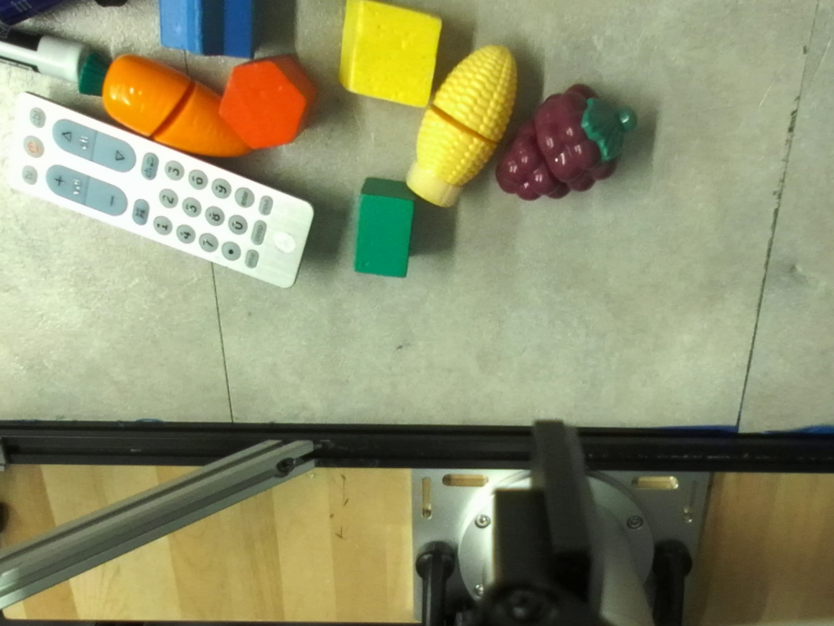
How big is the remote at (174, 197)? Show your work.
Actual size ~ 14.8 cm
Opposite edges: (14, 138), (303, 246)
Apparent size = sqrt((303 - 14)**2 + (246 - 138)**2) = 309 px
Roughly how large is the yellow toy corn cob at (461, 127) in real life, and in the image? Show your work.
Actual size ~ 7.8 cm
Opposite edges: (422, 197), (507, 48)
Apparent size = sqrt((507 - 422)**2 + (197 - 48)**2) = 172 px
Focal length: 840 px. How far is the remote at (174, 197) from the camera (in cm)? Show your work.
Distance from the camera = focal length * actual size / apparent size = 840 * 14.8 / 309 = 40.2 cm
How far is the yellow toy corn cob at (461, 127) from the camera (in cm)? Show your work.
Distance from the camera = focal length * actual size / apparent size = 840 * 7.8 / 172 = 38.1 cm
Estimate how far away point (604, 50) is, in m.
0.412
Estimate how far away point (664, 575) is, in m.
0.544
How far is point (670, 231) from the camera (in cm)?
45.4
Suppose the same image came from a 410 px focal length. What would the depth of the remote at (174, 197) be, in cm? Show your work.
Distance from the camera = focal length * actual size / apparent size = 410 * 14.8 / 309 = 19.6 cm
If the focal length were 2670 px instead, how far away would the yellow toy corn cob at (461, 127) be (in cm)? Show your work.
Distance from the camera = focal length * actual size / apparent size = 2670 * 7.8 / 172 = 121.1 cm
